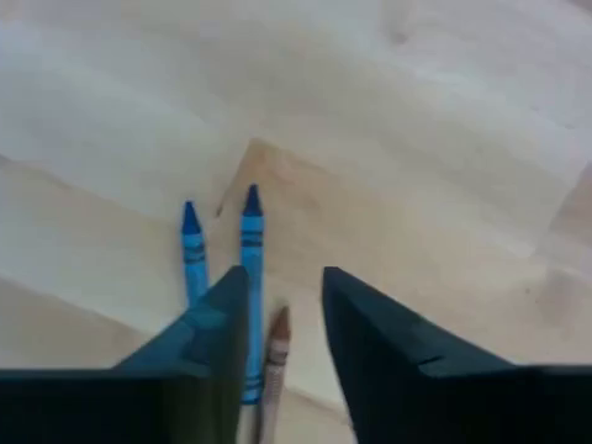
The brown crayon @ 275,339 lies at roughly 17cm from the camera.
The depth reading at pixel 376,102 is 15cm.
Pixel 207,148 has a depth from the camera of 14cm.
